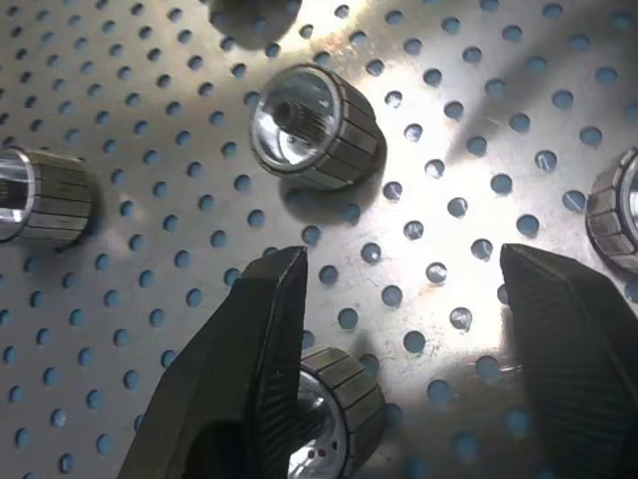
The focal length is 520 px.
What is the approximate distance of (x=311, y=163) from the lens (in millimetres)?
147

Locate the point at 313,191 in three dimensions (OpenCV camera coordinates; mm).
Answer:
(-2, -16, 171)

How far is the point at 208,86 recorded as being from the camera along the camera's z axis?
20.4cm

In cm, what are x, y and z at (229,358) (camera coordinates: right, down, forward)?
(-1.2, 1.6, 7.1)

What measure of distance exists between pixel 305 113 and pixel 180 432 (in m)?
0.103

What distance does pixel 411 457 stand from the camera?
139 mm

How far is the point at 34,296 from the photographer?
0.679ft

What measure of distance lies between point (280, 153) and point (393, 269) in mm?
48

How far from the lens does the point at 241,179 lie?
18.6 cm

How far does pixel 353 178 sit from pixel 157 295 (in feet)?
0.266

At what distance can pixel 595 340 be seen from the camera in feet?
0.229

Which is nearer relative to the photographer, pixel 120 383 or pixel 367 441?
pixel 367 441

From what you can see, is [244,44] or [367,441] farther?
[244,44]

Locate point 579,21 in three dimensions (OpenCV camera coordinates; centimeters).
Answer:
(8.1, -6.8, 15.2)

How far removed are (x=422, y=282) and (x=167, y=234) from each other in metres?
0.094

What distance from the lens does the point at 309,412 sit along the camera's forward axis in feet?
0.389

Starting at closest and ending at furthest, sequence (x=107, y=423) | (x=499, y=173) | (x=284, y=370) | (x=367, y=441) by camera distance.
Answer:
1. (x=284, y=370)
2. (x=367, y=441)
3. (x=499, y=173)
4. (x=107, y=423)

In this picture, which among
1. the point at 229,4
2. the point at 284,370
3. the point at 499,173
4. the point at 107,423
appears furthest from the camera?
the point at 229,4

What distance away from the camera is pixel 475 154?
15.5 cm

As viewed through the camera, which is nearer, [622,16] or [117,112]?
[622,16]

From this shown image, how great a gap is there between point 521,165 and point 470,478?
8.7 cm

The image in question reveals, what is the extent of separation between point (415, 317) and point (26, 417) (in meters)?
0.145

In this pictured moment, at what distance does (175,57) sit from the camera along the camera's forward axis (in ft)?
0.703
